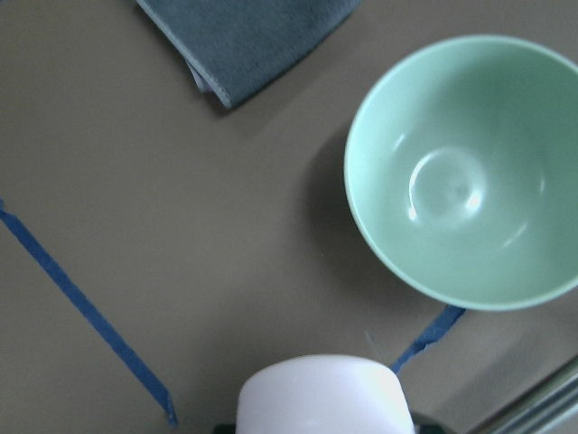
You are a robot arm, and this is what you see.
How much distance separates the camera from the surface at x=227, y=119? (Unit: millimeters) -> Close to 286 millimeters.
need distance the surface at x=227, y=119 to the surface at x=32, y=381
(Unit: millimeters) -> Estimated: 217 millimeters.
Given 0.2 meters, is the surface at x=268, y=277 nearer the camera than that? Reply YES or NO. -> NO
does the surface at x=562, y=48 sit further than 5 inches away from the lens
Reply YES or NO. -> YES
